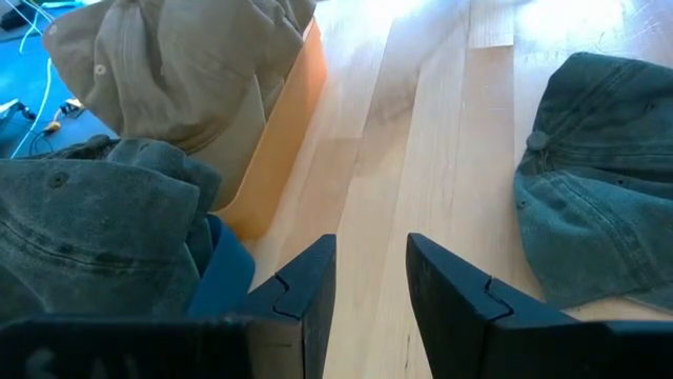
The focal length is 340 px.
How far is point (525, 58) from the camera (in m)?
0.336
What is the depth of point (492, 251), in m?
0.252
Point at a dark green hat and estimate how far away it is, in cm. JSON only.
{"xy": [594, 220], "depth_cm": 19.5}
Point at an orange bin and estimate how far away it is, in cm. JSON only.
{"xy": [280, 158], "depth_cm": 32.7}
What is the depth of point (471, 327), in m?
0.066
